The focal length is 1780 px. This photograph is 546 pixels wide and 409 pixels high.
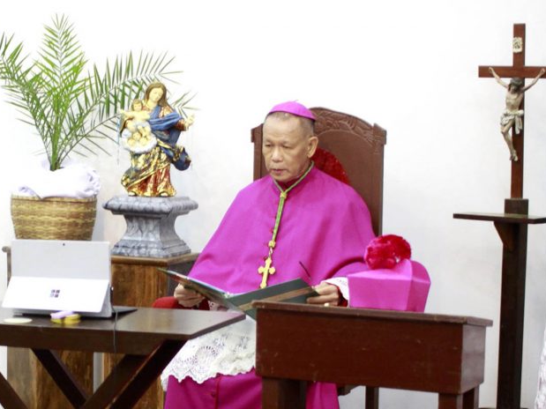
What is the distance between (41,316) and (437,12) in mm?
3737

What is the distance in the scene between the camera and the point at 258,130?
30.1 feet

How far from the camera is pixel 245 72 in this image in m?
10.3

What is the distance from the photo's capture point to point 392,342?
5.93m

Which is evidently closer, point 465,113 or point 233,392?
point 233,392

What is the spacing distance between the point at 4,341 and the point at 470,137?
3.93m

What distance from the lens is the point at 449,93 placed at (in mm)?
9612

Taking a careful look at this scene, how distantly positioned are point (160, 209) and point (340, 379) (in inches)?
136

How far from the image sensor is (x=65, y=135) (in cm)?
1001

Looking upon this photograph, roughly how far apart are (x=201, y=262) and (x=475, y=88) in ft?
6.33

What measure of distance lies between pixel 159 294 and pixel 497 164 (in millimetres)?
1933

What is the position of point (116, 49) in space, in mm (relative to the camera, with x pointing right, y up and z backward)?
(-949, 941, -10793)

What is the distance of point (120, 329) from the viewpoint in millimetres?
6171

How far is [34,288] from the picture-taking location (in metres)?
6.63

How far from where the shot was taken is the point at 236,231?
28.4ft

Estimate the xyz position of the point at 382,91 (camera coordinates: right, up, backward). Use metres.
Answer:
(0.61, 0.63, -9.84)

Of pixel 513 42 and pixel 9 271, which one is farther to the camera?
pixel 9 271

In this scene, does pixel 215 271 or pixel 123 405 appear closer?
pixel 123 405

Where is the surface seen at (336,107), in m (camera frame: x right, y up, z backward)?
(0.36, 0.55, -9.98)

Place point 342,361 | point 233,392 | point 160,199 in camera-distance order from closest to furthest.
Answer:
1. point 342,361
2. point 233,392
3. point 160,199

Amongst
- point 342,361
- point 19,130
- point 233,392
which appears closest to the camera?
point 342,361

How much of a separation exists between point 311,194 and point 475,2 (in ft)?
5.52

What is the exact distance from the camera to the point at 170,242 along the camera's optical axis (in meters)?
9.63
